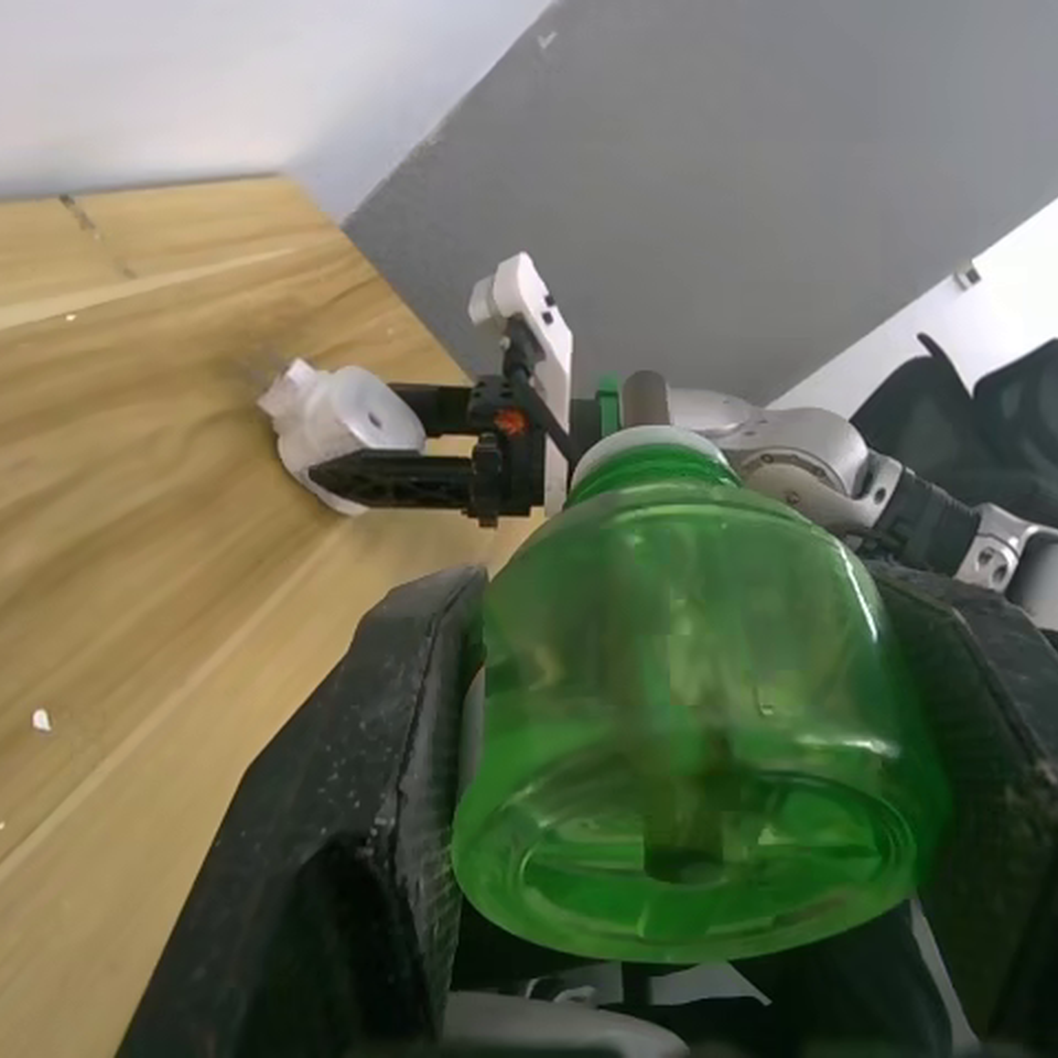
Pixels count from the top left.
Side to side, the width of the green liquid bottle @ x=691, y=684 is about 3.7cm.
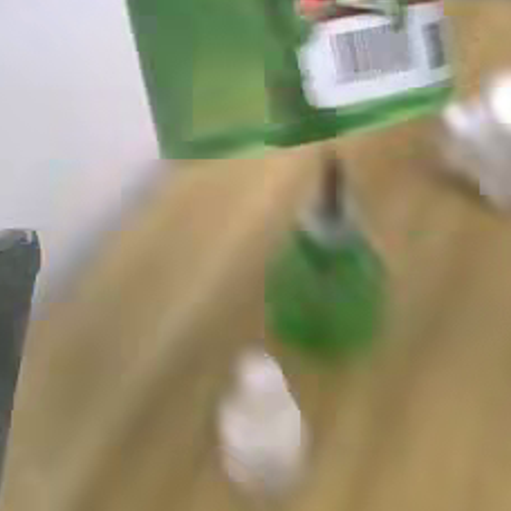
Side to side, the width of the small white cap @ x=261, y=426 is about 2.7cm.
